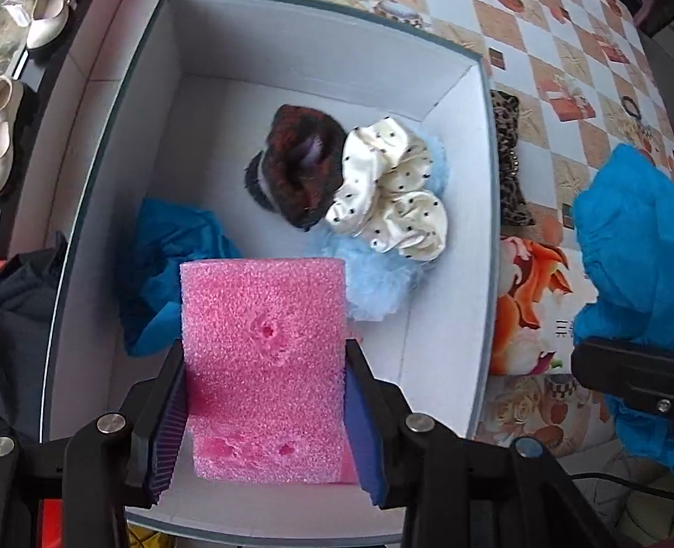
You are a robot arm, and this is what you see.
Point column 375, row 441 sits 3.1in from the camera.
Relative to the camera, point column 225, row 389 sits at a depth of 3.9in.
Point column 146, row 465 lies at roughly 2.5in from the camera.
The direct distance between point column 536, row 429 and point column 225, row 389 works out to 12.1in.
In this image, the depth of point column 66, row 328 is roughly 5.3in.
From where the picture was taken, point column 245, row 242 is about 9.6in away.
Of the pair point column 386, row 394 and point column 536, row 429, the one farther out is point column 536, row 429.
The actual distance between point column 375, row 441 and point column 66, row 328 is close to 5.4in.
